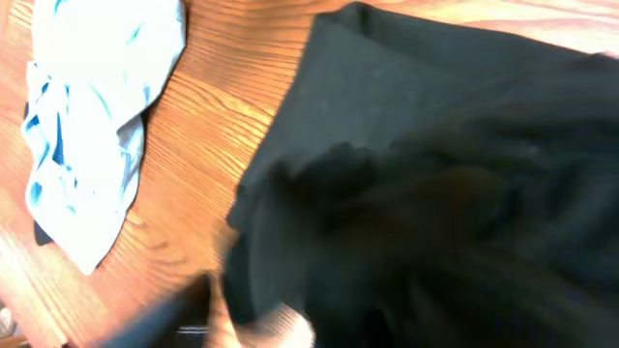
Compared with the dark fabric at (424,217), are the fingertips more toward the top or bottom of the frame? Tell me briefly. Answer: The fingertips are closer to the bottom edge than the dark fabric at (424,217).
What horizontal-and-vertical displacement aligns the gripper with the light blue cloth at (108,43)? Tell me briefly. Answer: Shift 21.3 centimeters to the left and 5.9 centimeters up.
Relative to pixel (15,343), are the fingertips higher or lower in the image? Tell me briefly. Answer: In the image, the fingertips appear higher than pixel (15,343).
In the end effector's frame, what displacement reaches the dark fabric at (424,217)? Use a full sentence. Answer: Move the gripper 7.0 centimeters to the right, 3.1 centimeters down and 8.8 centimeters forward.
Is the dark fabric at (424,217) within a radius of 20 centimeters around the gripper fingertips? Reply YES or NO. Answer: YES.
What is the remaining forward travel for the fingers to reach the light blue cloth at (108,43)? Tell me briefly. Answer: Estimated 28.5 centimeters.
